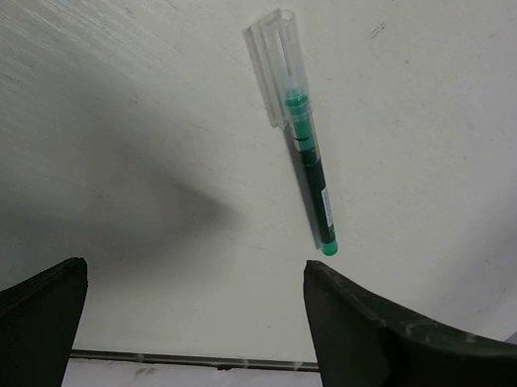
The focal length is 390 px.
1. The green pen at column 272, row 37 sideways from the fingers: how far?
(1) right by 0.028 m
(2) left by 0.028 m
1
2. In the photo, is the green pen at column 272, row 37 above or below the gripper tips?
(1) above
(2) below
1
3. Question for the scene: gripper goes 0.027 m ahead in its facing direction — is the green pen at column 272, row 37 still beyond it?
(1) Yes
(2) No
1
